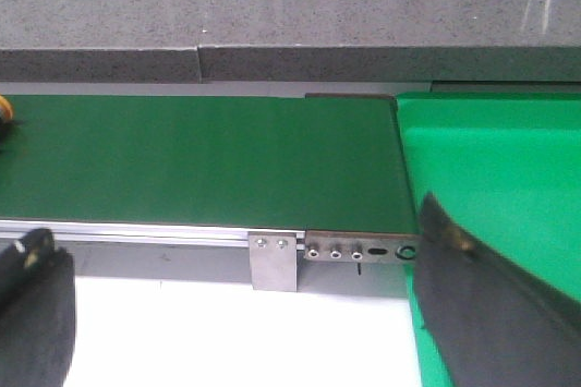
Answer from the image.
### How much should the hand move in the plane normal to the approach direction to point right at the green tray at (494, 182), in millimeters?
Right 230 millimeters / down 153 millimeters

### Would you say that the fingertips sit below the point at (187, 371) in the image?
No

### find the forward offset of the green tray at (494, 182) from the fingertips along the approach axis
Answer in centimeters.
About 33.1 centimeters

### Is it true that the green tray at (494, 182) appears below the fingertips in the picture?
No

